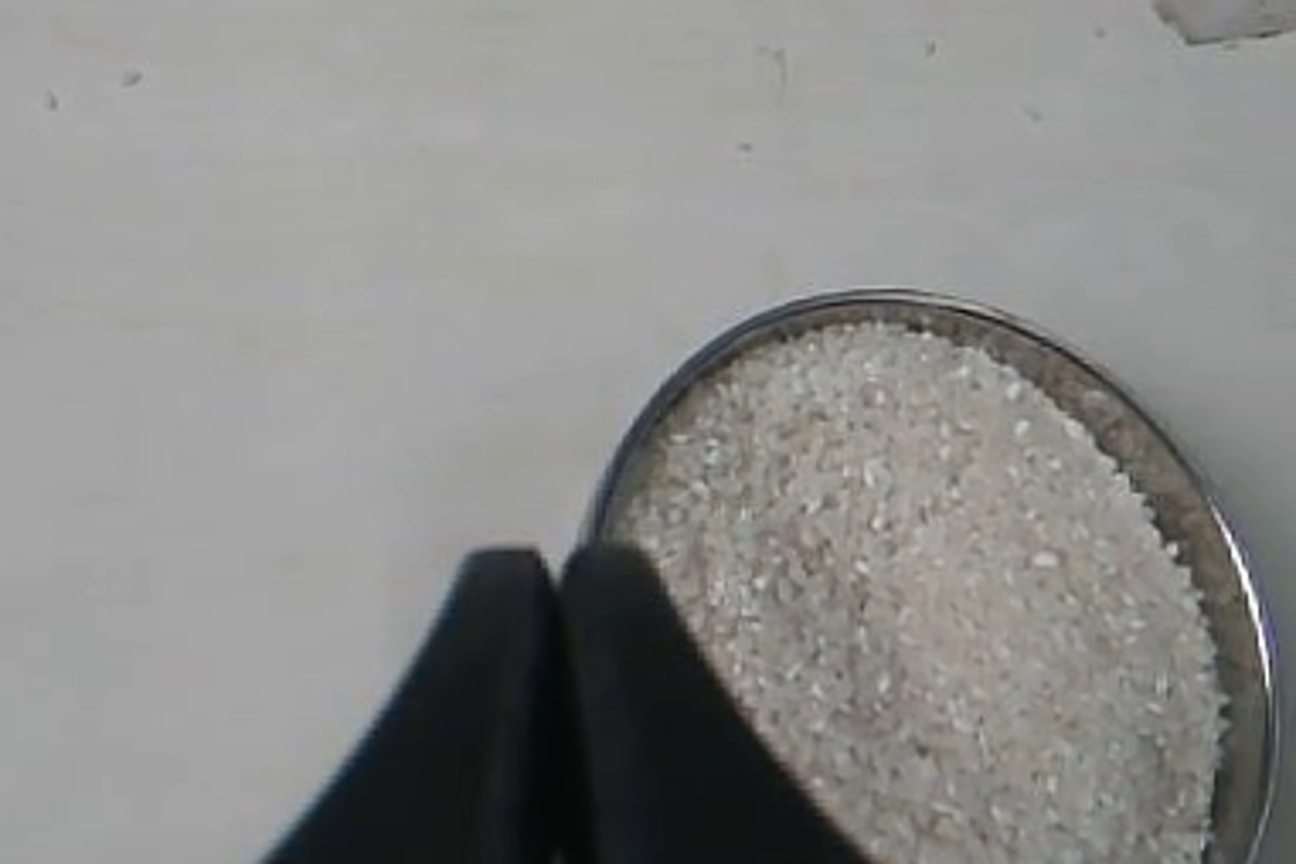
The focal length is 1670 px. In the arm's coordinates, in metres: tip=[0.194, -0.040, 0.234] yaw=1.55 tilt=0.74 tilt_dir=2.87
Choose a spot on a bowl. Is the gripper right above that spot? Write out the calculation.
Bowl: at (1127, 433)
Where the gripper would land: (265, 790)
Offset right in the picture ~ 0.172 m
Offset up in the picture ~ 0.073 m
Picture right, in the arm's axes = (cos(yaw), sin(yaw)) = (cos(1.55), sin(1.55)) = (0.021, 1.000)
Picture up, in the arm's axes = (-sin(yaw), cos(yaw)) = (-1.000, 0.021)
Move = offset right * picture right + offset up * picture up = 0.172 * (0.021, 1.000) + 0.073 * (-1.000, 0.021) = (-0.069, 0.174) m
Goal = tip + move = (0.194, -0.040) + (-0.069, 0.174) = (0.125, 0.134) m
Distance to move = sqrt((-0.069)**2 + 0.174**2) = 0.187 m
Lined up (within 0.02 m)? 0.187 >= 0.02, so no
